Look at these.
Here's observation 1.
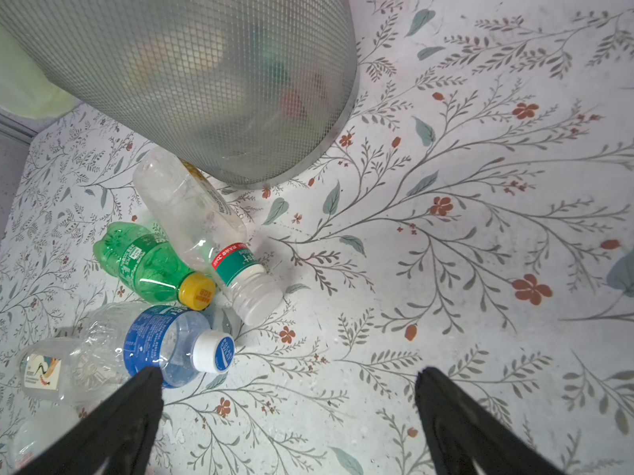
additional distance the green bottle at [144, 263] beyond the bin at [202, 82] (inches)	3.2
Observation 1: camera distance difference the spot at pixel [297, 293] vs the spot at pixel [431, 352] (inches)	1.8
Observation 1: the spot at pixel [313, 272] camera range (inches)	9.6
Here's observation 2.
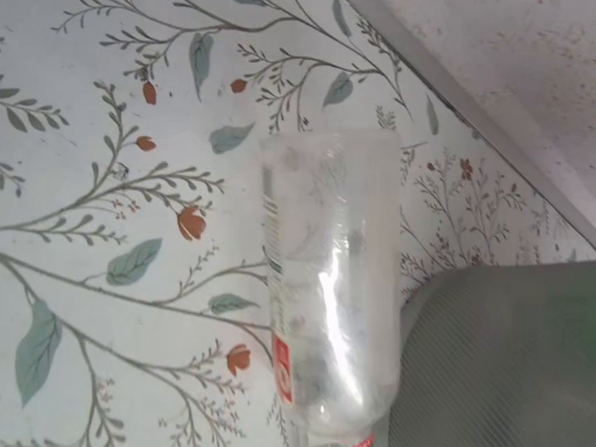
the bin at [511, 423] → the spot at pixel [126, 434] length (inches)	7.8
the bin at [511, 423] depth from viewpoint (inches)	9.5
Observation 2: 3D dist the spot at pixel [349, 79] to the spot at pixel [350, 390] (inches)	7.6
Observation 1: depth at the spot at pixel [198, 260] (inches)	9.0
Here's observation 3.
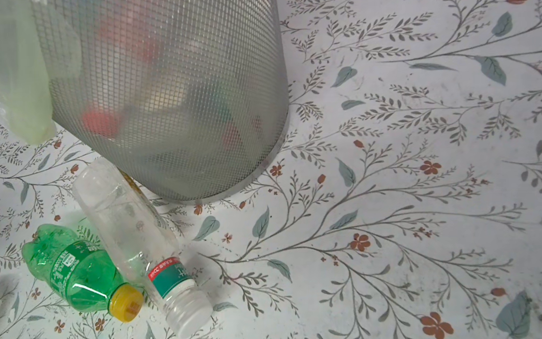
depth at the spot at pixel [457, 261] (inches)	11.2
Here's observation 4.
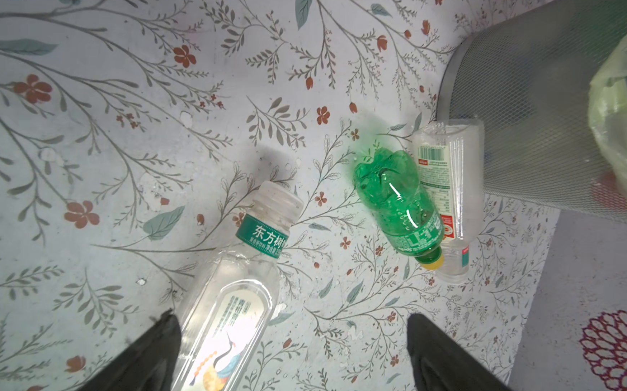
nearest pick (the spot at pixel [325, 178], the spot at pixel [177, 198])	spot at pixel [177, 198]
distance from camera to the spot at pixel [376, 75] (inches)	10.5
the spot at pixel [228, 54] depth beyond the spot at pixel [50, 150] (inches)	1.8
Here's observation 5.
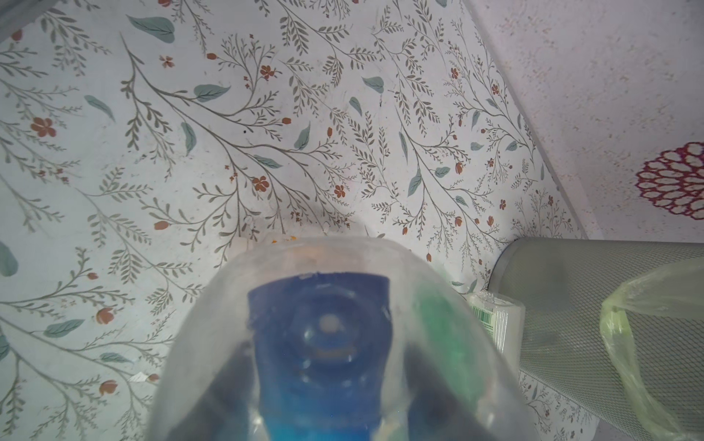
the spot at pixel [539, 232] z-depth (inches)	18.0
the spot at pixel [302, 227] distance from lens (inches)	10.7
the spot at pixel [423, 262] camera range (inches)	13.5
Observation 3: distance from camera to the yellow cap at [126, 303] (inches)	10.6
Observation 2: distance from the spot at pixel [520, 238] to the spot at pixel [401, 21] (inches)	8.8
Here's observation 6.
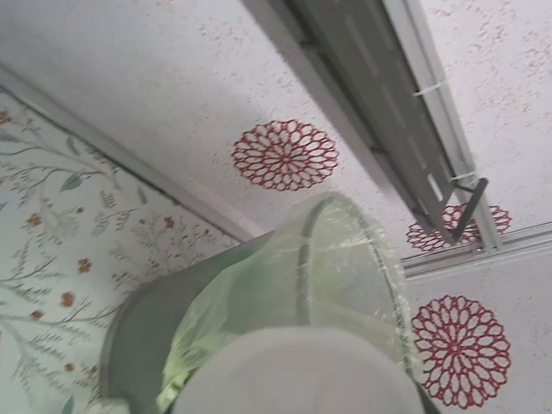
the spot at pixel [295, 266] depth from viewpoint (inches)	12.2
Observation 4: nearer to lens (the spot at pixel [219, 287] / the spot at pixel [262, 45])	spot at pixel [219, 287]
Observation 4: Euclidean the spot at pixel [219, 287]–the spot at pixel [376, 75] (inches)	9.8
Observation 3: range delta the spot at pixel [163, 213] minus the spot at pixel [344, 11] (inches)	-3.2
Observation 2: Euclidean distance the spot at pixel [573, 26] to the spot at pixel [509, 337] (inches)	9.3
